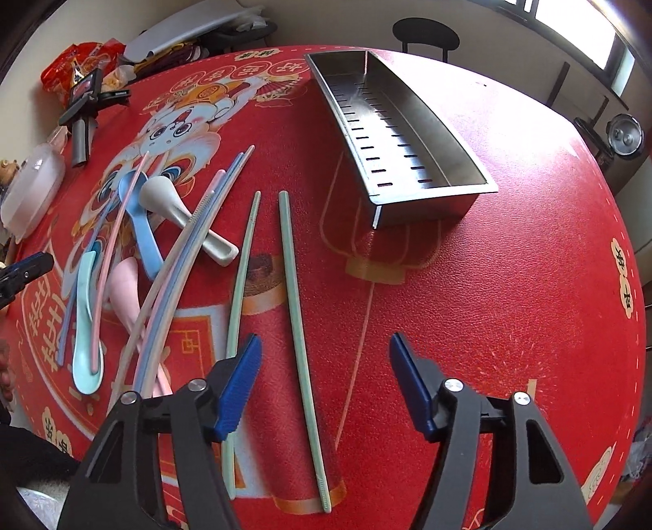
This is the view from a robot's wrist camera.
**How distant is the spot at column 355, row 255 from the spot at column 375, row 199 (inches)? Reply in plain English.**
Estimated: 1.8 inches.

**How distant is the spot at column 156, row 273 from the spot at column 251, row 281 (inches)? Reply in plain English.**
Estimated: 3.0 inches.

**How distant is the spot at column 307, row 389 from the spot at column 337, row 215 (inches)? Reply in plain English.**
Estimated: 4.8 inches.

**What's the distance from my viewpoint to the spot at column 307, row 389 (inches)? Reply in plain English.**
It's 5.3 inches away.

